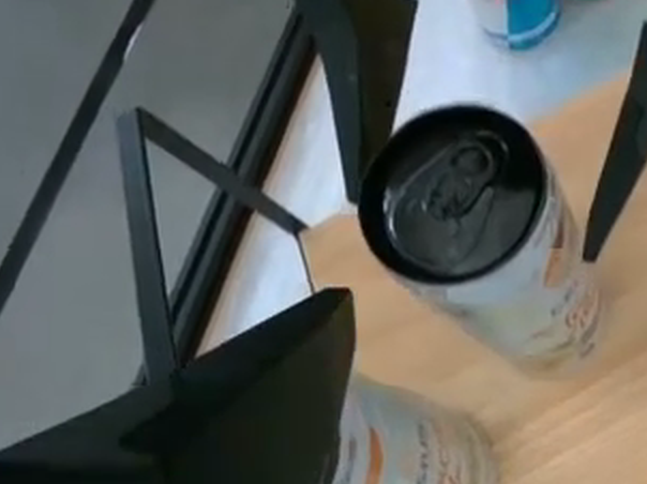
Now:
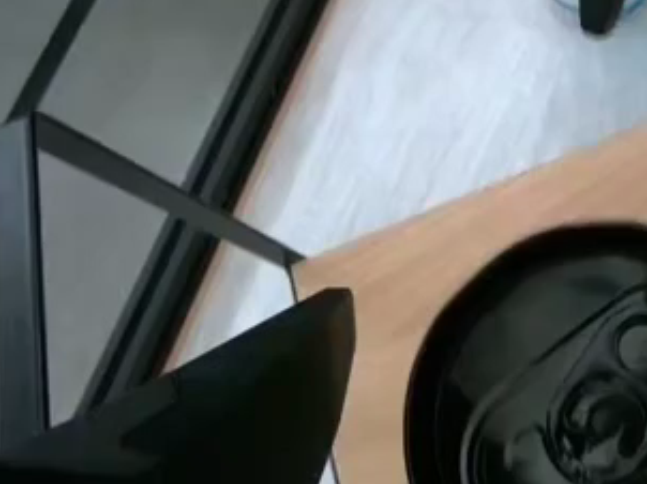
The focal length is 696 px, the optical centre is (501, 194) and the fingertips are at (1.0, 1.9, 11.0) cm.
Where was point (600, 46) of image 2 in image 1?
[524, 61]
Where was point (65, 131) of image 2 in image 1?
[152, 120]
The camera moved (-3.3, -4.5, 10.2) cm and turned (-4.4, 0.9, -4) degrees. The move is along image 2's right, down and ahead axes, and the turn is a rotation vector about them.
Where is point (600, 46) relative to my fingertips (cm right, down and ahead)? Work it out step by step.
Match in image 1: (524, 61)
Lens distortion: small
Without the rotation = (524, 61) rotated by (4.4, -0.9, 4) degrees = (525, 6)
Shift in x = 525 − 600 = -75 px
Pixels from centre = 525 − 501 = 24 px
Depth = (focal length × move right − pixels from centre × move ahead) / shift = (696 × (-3.3) − 24 × 10.2) / (-75) = (-2296.8 − 244.8) / (-75) = -2541.6 / (-75) = 33.9 cm
Right of the camera = (x − centre x) × depth / focal length = (600 − 501) × 33.9 / 696 = 4.8 cm
Down from the camera = (y − centre y) × depth / focal length = (46 − 194) × 33.9 / 696 = -7.2 cm
Offset = (right, down, depth) − fingertips = (4.8, -7.2, 33.9) − (1.0, 1.9, 11.0) = (3.8, -9.1, 22.9) cm
If I closed now, would that point be between the fingertips? no
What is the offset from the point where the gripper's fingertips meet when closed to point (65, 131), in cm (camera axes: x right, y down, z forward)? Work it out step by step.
Match in image 1: (152, 120)
Lens distortion: small
Without the rotation = (152, 120) rotated by (4.4, -0.9, 4) degrees = (142, 39)
Shift in y = 39 − 131 = -92 px
Pixels from centre = 39 − 194 = -155 px
Depth = (focal length × move down − pixels from centre × move ahead) / shift = (696 × (-4.5) − (-155) × 10.2) / (-92) = (-3132 − (-1581)) / (-92) = -1551 / (-92) = 16.9 cm
Right of the camera = (x − centre x) × depth / focal length = (65 − 501) × 16.9 / 696 = -10.6 cm
Down from the camera = (y − centre y) × depth / focal length = (131 − 194) × 16.9 / 696 = -1.5 cm
Offset = (right, down, depth) − fingertips = (-10.6, -1.5, 16.9) − (1.0, 1.9, 11.0) = (-11.6, -3.4, 5.9) cm
If I closed now, would that point be between the fingertips? no
